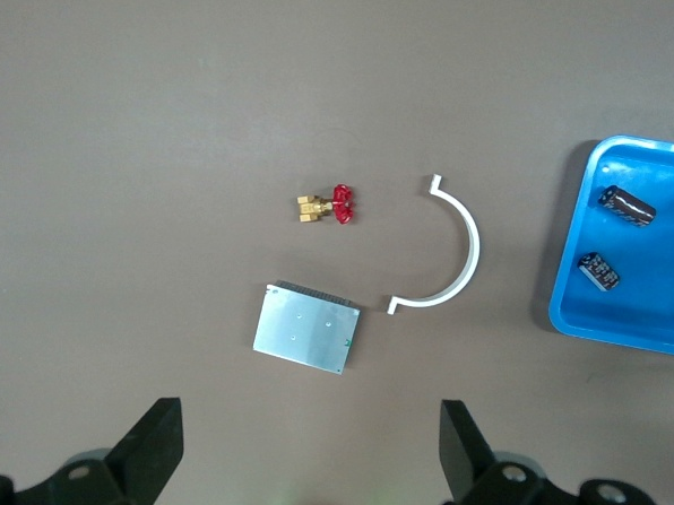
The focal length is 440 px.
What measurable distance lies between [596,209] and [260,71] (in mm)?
484

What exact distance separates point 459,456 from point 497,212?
20.28 inches

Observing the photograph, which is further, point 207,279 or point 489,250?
point 207,279

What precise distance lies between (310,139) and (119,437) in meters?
0.557

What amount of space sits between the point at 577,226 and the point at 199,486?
0.683 meters

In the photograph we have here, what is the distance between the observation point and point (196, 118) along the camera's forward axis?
604mm

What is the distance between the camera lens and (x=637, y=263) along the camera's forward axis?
0.586 metres

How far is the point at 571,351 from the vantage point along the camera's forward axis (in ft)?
2.016

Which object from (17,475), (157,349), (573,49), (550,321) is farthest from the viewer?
(17,475)

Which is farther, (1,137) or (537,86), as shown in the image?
(1,137)

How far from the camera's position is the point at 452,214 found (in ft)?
1.958

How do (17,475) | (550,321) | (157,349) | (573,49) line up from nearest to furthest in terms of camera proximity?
(573,49) → (550,321) → (157,349) → (17,475)

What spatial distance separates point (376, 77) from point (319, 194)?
0.171 m

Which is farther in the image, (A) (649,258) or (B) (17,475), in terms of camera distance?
(B) (17,475)

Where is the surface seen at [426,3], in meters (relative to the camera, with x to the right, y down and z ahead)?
(0.114, -0.317, 0.557)

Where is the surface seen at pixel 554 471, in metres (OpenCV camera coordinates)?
(0.326, 0.328, 0.645)

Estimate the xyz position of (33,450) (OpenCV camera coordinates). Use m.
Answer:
(-0.498, 0.324, 0.710)

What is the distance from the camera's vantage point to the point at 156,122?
0.610 m

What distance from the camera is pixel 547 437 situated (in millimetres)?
638

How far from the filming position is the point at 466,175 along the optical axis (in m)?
0.587

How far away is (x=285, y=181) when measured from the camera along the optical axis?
0.609m

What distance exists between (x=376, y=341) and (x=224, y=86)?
41.4 cm

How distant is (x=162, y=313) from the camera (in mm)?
655
